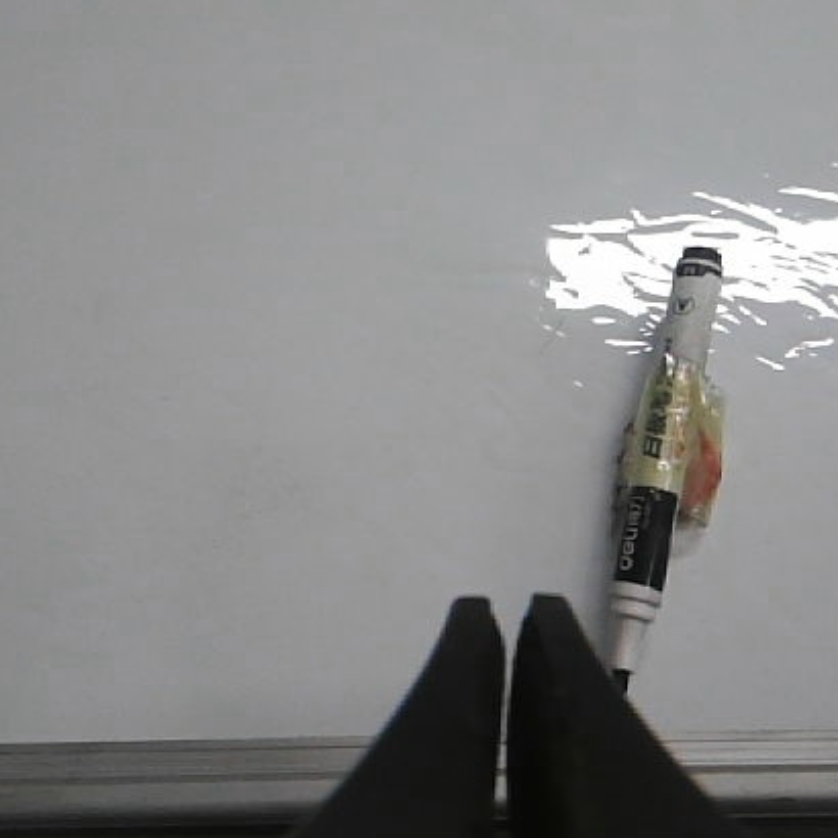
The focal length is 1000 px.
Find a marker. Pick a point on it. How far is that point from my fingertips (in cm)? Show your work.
Where the fingertips would meet: pixel (504, 668), depth ~ 11.6 cm
Marker: pixel (667, 438), depth ~ 29.2 cm
Ahead = object depth - fingertip depth = 29.2 - 11.6 = 17.6 cm
Right of the fingertips ~ 4.7 cm
Down from the fingertips ~ -1.7 cm
Distance = sqrt(ahead**2 + right**2 + down**2) = sqrt(17.6**2 + 4.7**2 + (-1.7)**2) = 18.3 cm
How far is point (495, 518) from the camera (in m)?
0.307
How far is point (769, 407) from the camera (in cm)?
32.2
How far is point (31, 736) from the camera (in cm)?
28.0
